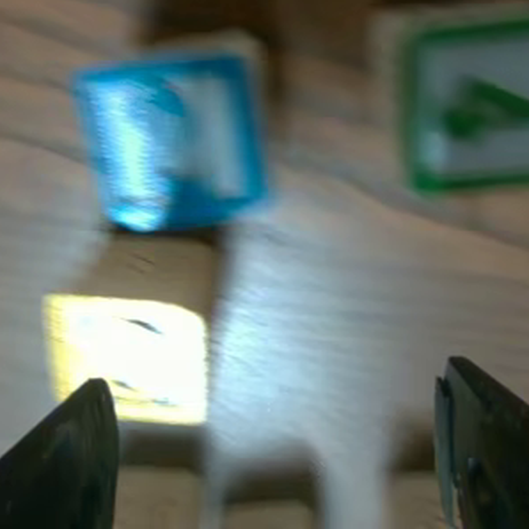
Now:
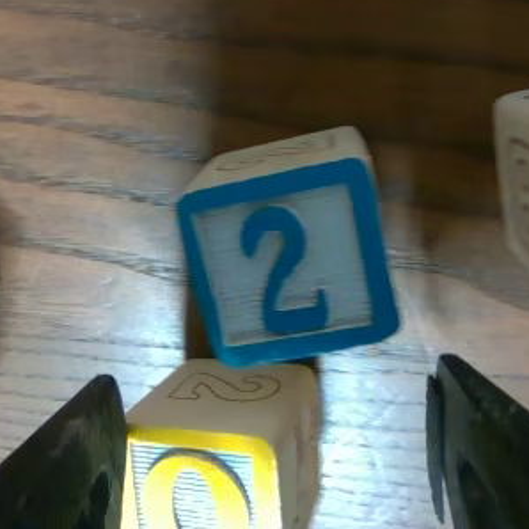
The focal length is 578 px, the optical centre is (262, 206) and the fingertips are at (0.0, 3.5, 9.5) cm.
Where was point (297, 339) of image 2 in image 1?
[178, 207]
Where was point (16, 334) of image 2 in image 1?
out of view
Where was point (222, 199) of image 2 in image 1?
[116, 81]
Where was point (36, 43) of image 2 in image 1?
out of view
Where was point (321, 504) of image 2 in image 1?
[214, 369]
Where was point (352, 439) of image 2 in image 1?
[239, 312]
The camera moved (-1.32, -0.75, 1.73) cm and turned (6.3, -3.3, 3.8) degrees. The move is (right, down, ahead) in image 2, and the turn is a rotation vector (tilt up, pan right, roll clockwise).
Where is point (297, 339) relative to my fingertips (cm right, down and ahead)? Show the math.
In image 1: (178, 207)
Lens distortion: small
Without the rotation = (178, 207) rotated by (-6.3, 3.3, -3.8) degrees = (214, 275)
Shift in x = 214 - 297 = -83 px
Pixels from centre = 214 - 262 = -48 px
Depth = (focal length × move right - pixels from centre × move ahead) / shift = (578 × (-1.32) - (-48) × 1.73) / (-83) = (-762.96 - (-83.04)) / (-83) = -679.92 / (-83) = 8.2 cm
Right of the camera = (x - centre x) × depth / focal length = (297 - 262) × 8.2 / 578 = 0.5 cm
Down from the camera = (y - centre y) × depth / focal length = (339 - 206) × 8.2 / 578 = 1.9 cm
Offset = (right, down, depth) - fingertips = (0.5, 1.9, 8.2) - (0.0, 3.5, 9.5) = (0.5, -1.6, -1.3) cm
Between the fingers? no
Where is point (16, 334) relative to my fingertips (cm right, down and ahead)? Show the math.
In image 1: out of view, so can't triangulate
Depth by eye ≈ 12.9 cm
Right of the camera = (x - centre x) × depth / focal length = (16 - 262) × 12.9 / 578 = -5.5 cm
Down from the camera = (y - centre y) × depth / focal length = (334 - 206) × 12.9 / 578 = 2.9 cm
Offset = (right, down, depth) - fingertips = (-5.5, 2.9, 12.9) - (0.0, 3.5, 9.5) = (-5.5, -0.6, 3.4) cm
Between the fingers? no
